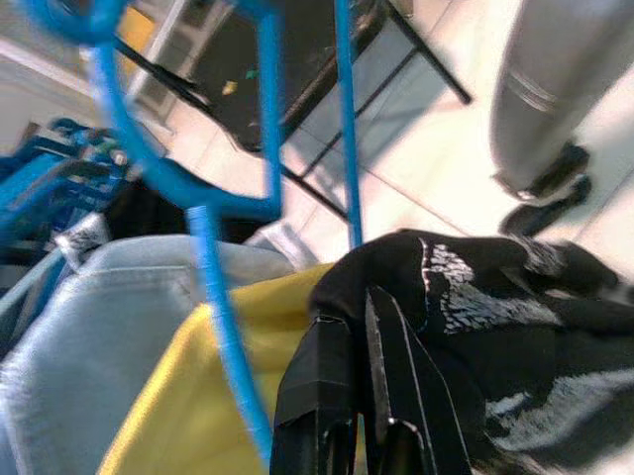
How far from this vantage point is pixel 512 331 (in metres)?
0.13

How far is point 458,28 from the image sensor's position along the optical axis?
1001 mm

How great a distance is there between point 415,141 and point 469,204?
223 mm

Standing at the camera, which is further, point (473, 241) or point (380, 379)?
point (473, 241)

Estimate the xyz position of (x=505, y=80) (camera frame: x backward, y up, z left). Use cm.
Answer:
(-35.2, 13.8, -16.4)

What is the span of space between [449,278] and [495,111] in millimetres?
331

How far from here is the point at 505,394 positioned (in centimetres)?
12.5

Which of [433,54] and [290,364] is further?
[433,54]

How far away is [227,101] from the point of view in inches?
32.08

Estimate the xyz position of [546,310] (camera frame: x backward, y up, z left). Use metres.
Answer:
(-0.142, -0.026, -0.080)

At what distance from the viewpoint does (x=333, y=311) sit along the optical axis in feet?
0.32

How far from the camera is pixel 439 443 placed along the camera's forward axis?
0.07m

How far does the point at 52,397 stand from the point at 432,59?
82.0 cm

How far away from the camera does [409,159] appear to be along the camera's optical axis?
0.99m

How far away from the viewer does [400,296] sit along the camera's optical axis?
116 millimetres

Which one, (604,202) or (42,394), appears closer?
(42,394)

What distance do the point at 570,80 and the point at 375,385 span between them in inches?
12.83

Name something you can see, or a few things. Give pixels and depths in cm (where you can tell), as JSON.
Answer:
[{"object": "blue hanger", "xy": [213, 246]}, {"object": "black garment", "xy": [516, 326], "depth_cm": 13.1}]
